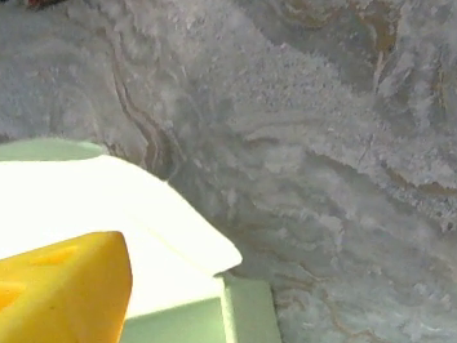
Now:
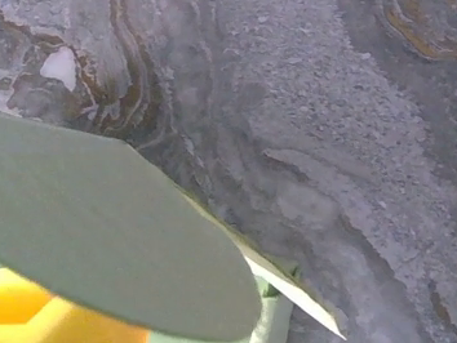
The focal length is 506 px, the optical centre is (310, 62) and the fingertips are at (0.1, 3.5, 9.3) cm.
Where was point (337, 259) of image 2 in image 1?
[317, 182]
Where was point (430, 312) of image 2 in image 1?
[391, 183]
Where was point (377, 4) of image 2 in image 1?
[278, 12]
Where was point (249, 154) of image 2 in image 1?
[236, 145]
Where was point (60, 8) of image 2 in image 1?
[90, 122]
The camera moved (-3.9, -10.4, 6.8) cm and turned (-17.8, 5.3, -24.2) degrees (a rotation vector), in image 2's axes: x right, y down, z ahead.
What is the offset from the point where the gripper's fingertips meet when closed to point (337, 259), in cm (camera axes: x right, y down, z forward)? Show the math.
Match in image 1: (317, 182)
Lens distortion: small
Without the rotation = (317, 182) rotated by (17.8, -5.3, 24.2) degrees = (255, 10)
Parallax in y = 10 - 259 = -249 px
Pixels from centre = 10 - 62 = -52 px
Depth = (focal length * move down - pixels from centre * move ahead) / parallax = (506 * (-10.4) - (-52) * 6.8) / (-249) = (-5262.4 - (-353.6)) / (-249) = -4908.8 / (-249) = 19.7 cm
Right of the camera = (x - centre x) * depth / focal length = (337 - 310) * 19.7 / 506 = 1.1 cm
Down from the camera = (y - centre y) * depth / focal length = (259 - 62) * 19.7 / 506 = 7.7 cm
Offset = (right, down, depth) - fingertips = (1.1, 7.7, 19.7) - (0.1, 3.5, 9.3) = (1.0, 4.2, 10.4) cm
Between the fingers? no
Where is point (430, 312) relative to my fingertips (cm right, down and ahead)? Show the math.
Match in image 1: (391, 183)
Lens distortion: small
Without the rotation = (391, 183) rotated by (17.8, -5.3, 24.2) degrees = (321, 40)
Parallax in y = 40 - 312 = -272 px
Pixels from centre = 40 - 62 = -22 px
Depth = (focal length * move down - pixels from centre * move ahead) / parallax = (506 * (-10.4) - (-22) * 6.8) / (-272) = (-5262.4 - (-149.6)) / (-272) = -5112.8 / (-272) = 18.8 cm
Right of the camera = (x - centre x) * depth / focal length = (430 - 310) * 18.8 / 506 = 4.5 cm
Down from the camera = (y - centre y) * depth / focal length = (312 - 62) * 18.8 / 506 = 9.3 cm
Offset = (right, down, depth) - fingertips = (4.5, 9.3, 18.8) - (0.1, 3.5, 9.3) = (4.4, 5.8, 9.5) cm
Between the fingers? no
